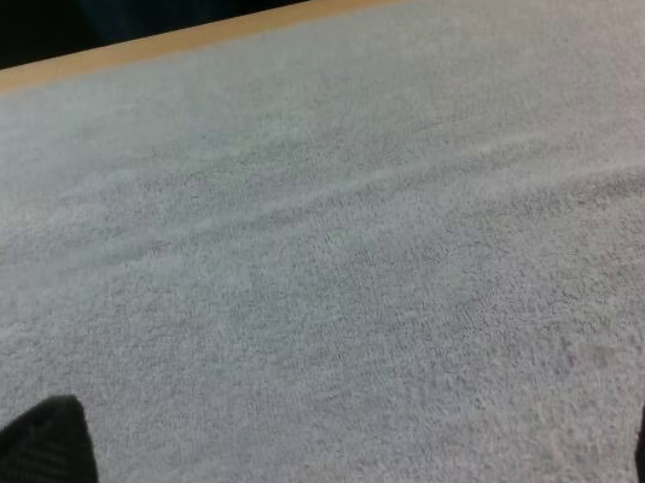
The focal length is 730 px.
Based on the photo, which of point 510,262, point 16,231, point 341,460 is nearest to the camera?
point 341,460

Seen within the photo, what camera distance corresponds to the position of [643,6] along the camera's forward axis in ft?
1.506

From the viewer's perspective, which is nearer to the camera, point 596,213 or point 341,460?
point 341,460

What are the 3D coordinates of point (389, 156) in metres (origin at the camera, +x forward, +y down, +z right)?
(0.407, -0.047, 0.037)

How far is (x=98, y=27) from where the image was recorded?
76.1 cm

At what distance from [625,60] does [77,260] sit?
0.328 m

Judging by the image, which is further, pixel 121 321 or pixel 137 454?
pixel 121 321

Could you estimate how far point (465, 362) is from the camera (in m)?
0.306

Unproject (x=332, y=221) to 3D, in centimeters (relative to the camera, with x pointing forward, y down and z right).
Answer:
(38.0, -1.0, 0.5)

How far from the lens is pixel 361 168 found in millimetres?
405

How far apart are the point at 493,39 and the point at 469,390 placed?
0.254 m

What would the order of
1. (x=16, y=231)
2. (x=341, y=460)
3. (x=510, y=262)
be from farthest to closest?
(x=16, y=231), (x=510, y=262), (x=341, y=460)

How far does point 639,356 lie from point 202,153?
0.270m

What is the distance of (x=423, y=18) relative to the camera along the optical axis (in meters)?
0.496

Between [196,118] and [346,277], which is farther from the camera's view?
[196,118]

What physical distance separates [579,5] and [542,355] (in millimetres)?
268

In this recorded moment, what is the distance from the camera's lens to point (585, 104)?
0.407 meters

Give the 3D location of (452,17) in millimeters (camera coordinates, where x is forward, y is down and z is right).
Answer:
(490, -147, 85)

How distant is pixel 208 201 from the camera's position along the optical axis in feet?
1.361

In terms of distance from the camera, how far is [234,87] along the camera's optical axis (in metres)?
0.494

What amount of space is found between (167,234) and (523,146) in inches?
7.78

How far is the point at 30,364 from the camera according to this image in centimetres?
35.7

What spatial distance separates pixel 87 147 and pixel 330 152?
0.556ft
